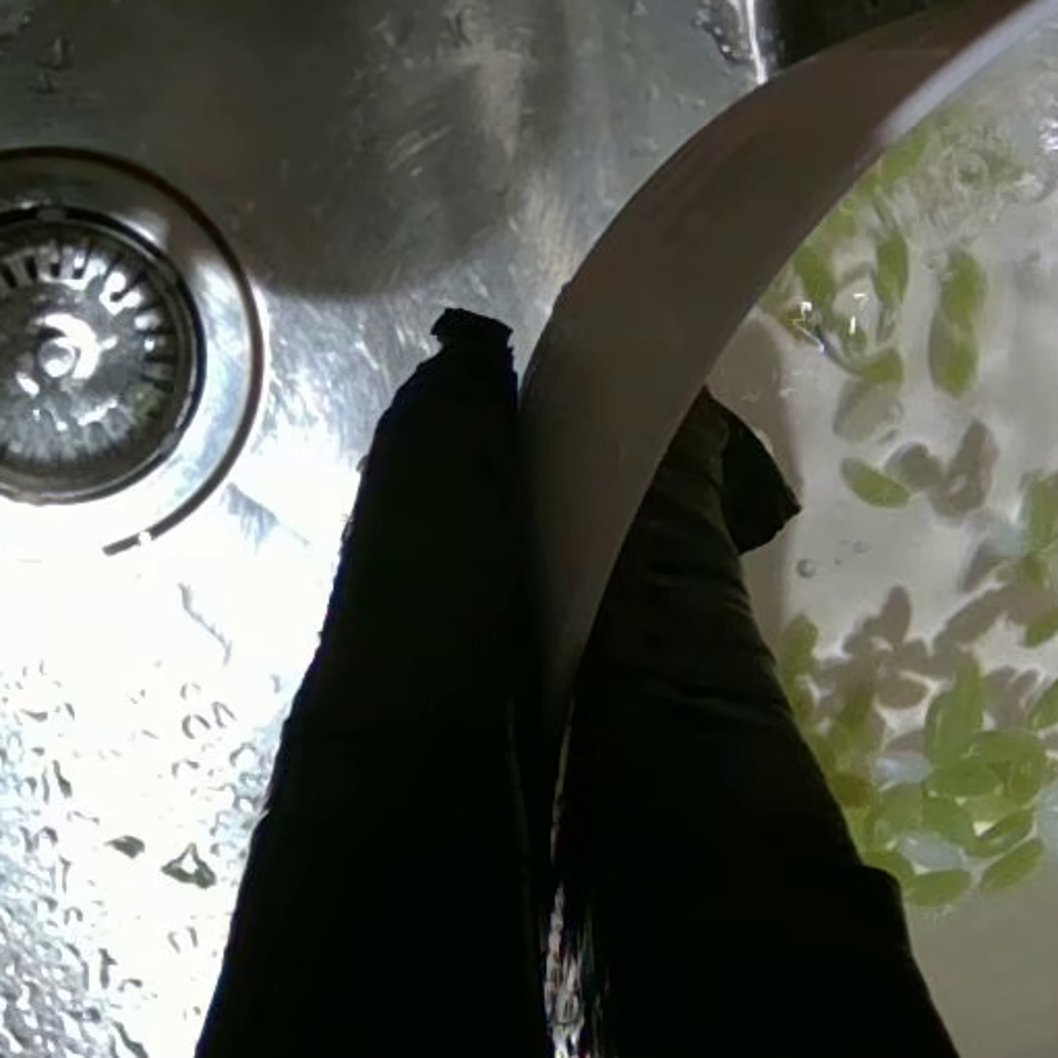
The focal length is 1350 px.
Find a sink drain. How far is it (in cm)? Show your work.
Location: (44, 321)
Endpoints: (49, 152), (49, 553)
Span in pixels = 553 - 152 = 401 px
Actual span ≈ 11.3 cm
Depth = focal length × actual span / span in pixels = 1350 × 11.3 / 401 = 38.0 cm
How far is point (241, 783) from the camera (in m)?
0.42
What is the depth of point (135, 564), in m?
0.40
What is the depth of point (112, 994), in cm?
42.4
